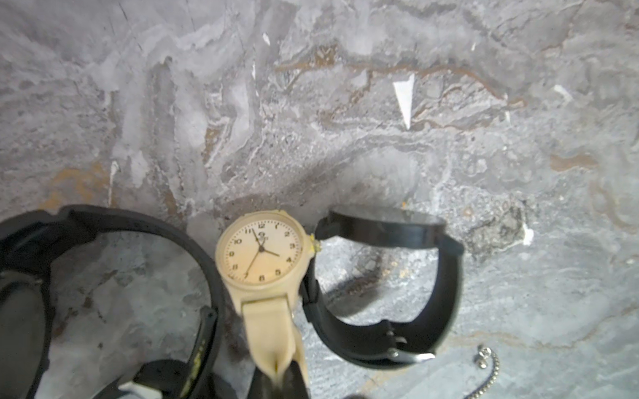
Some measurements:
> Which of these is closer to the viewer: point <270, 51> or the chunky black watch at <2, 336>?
The chunky black watch at <2, 336>.
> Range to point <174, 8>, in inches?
3.8 in.
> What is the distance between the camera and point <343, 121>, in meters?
0.119 m.
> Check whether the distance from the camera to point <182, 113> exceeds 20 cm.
Nope.
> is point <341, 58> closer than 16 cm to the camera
Yep.
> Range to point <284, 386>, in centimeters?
7.7 cm.
